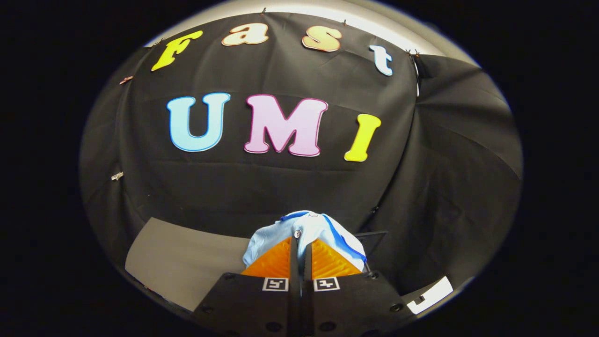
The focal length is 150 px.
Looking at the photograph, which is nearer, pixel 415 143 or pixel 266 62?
pixel 266 62

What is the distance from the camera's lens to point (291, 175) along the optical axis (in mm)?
765

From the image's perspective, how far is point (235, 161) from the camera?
675mm

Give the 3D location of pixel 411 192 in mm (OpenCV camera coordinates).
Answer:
(682, 128, 782)

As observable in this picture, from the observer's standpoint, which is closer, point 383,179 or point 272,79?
point 272,79

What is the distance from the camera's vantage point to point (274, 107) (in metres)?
0.598

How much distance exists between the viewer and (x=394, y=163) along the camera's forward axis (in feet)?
2.820

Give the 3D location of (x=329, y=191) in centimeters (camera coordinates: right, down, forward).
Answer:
(15.0, 11.0, 85.8)

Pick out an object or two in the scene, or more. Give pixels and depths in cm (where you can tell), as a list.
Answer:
- white button [297,234]
- grey worktop [187,257]: 24.8 cm

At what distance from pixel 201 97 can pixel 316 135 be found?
589 mm

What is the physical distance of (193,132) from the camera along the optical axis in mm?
558

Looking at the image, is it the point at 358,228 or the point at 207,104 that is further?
the point at 358,228

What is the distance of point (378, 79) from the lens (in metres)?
0.597

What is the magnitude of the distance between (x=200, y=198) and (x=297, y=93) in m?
0.799

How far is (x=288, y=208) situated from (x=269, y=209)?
0.371 feet

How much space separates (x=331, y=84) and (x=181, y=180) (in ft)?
3.122

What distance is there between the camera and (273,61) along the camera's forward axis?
486mm

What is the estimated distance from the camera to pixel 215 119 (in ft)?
1.838
